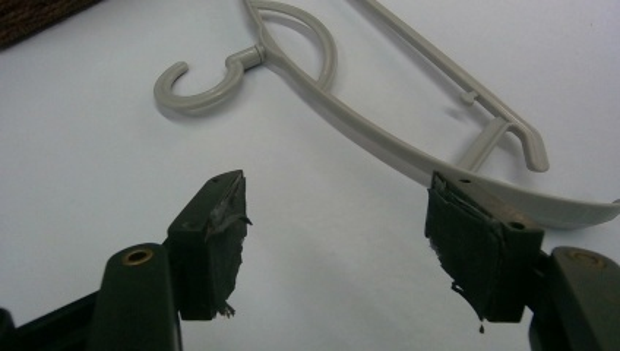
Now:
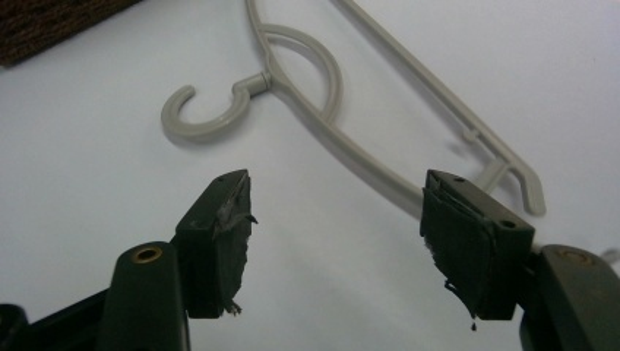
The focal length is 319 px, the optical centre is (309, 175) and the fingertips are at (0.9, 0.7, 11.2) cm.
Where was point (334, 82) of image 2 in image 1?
[328, 53]
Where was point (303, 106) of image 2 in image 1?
[298, 76]
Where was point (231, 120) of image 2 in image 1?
[225, 91]
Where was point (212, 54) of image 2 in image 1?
[205, 32]
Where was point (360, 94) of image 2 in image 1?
[355, 64]
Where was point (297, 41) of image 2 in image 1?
[290, 17]
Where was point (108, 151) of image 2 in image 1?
[101, 127]
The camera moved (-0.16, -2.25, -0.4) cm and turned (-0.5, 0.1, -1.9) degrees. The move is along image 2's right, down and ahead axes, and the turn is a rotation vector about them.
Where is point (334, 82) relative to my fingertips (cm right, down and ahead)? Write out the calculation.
Match in image 1: (328, 53)
Lens distortion: small
Without the rotation = (328, 53) rotated by (0.5, -0.1, 1.9) degrees = (332, 51)
Shift in y = 51 - 82 = -31 px
Pixels from centre = 51 - 175 = -124 px
Depth = (focal length × move down - pixels from centre × move ahead) / shift = (319 × (-2.25) - (-124) × (-0.4)) / (-31) = (-717.75 - 49.6) / (-31) = -767.35 / (-31) = 24.8 cm
Right of the camera = (x - centre x) × depth / focal length = (334 - 309) × 24.8 / 319 = 1.9 cm
Down from the camera = (y - centre y) × depth / focal length = (82 - 175) × 24.8 / 319 = -7.2 cm
Offset = (right, down, depth) - fingertips = (1.9, -7.2, 24.8) - (0.9, 0.7, 11.2) = (1.0, -7.9, 13.6) cm
Between the fingers? no
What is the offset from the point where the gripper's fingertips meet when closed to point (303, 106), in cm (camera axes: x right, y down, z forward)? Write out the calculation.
Match in image 1: (298, 76)
Lens distortion: small
Without the rotation = (298, 76) rotated by (0.5, -0.1, 1.9) degrees = (301, 73)
Shift in y = 73 - 106 = -33 px
Pixels from centre = 73 - 175 = -102 px
Depth = (focal length × move down - pixels from centre × move ahead) / shift = (319 × (-2.25) - (-102) × (-0.4)) / (-33) = (-717.75 - 40.8) / (-33) = -758.55 / (-33) = 23.0 cm
Right of the camera = (x - centre x) × depth / focal length = (303 - 309) × 23.0 / 319 = -0.4 cm
Down from the camera = (y - centre y) × depth / focal length = (106 - 175) × 23.0 / 319 = -5.0 cm
Offset = (right, down, depth) - fingertips = (-0.4, -5.0, 23.0) - (0.9, 0.7, 11.2) = (-1.3, -5.7, 11.8) cm
Between the fingers? no
